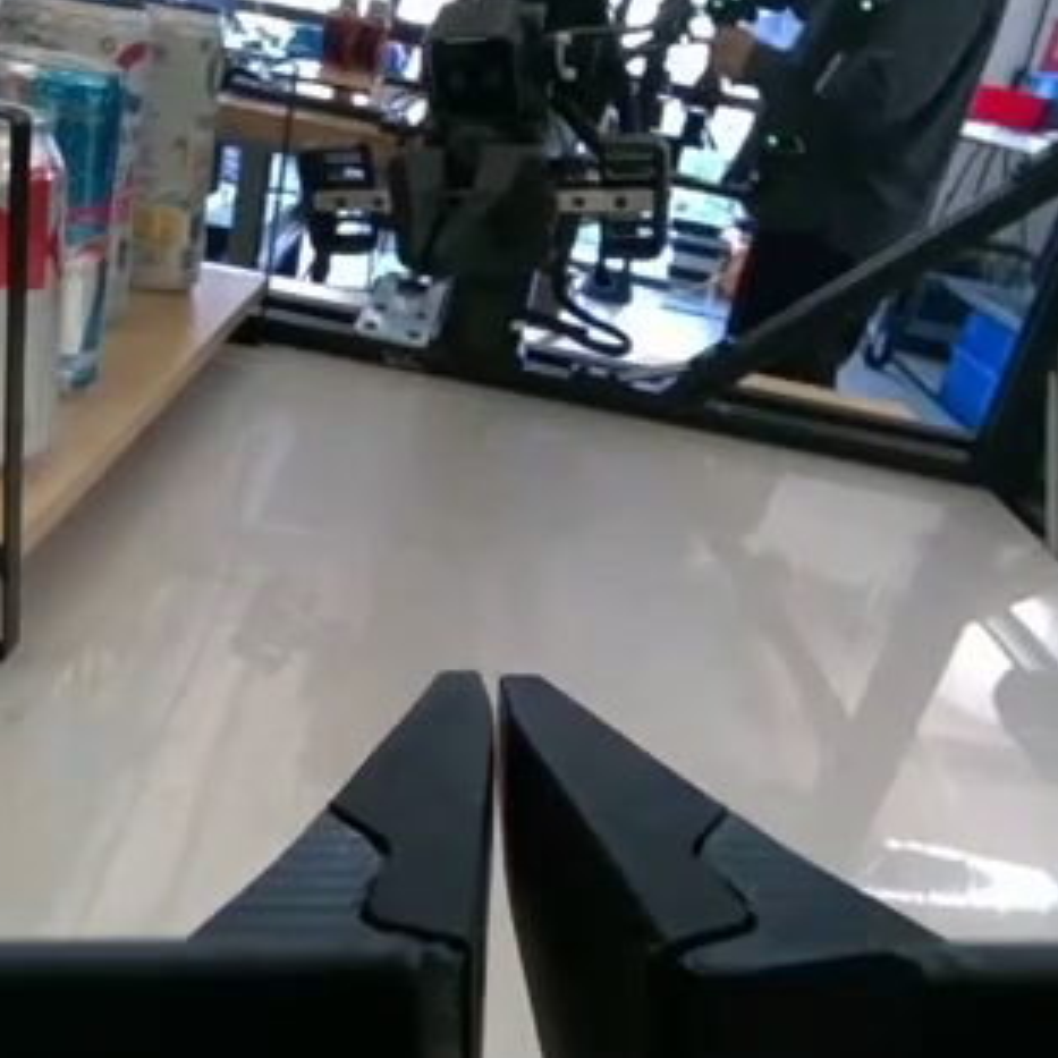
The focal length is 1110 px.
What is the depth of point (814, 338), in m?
0.72
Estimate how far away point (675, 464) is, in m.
0.69
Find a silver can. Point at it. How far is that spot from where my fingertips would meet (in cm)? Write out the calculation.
Where the fingertips would meet: pixel (490, 724), depth ≈ 11.0 cm
Silver can: pixel (178, 134), depth ≈ 57.0 cm
Ahead = object depth − fingertip depth = 57.0 − 11.0 = 46.0 cm
Right of the fingertips ≈ -11.9 cm
Down from the fingertips ≈ -22.5 cm
Distance = √(ahead² + right² + down²) = √(46.0² + (-11.9)² + (-22.5)²) = 52.6 cm
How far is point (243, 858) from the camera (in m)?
0.33
